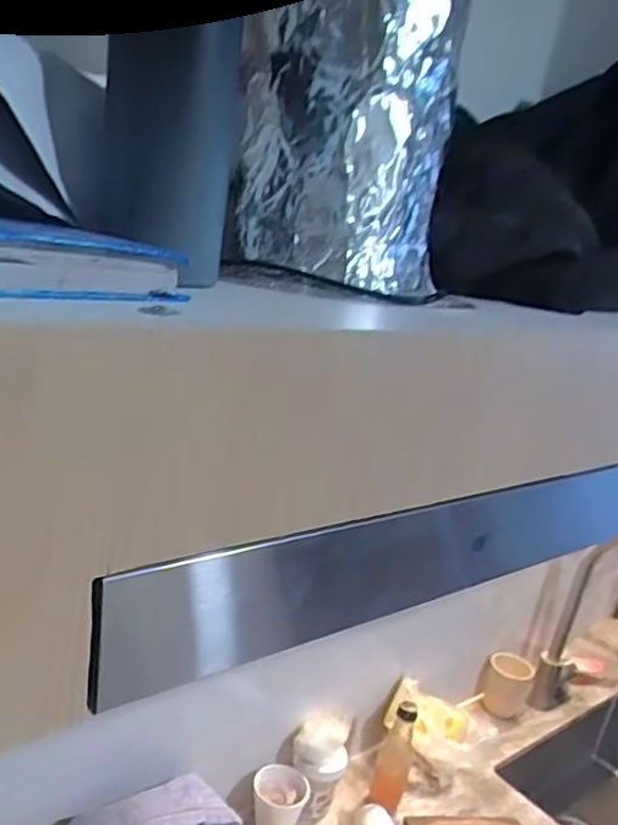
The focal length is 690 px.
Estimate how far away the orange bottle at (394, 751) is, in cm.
103.1
